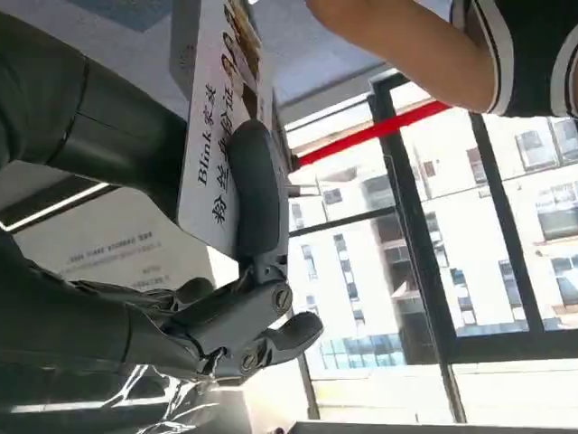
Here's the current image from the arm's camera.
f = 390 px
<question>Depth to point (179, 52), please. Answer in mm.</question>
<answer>1288 mm</answer>
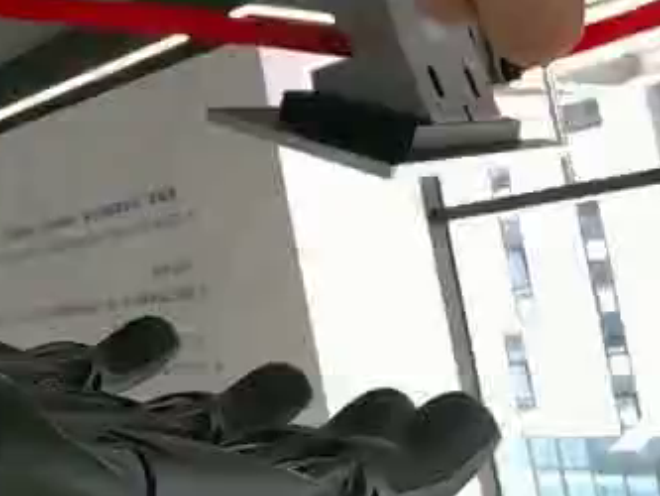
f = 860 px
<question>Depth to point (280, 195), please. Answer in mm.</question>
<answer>3220 mm</answer>
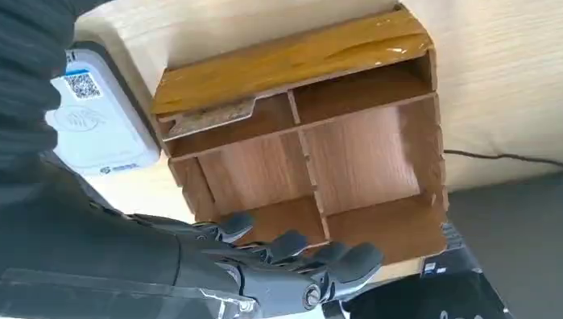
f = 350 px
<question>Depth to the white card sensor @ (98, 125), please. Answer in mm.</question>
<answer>303 mm</answer>
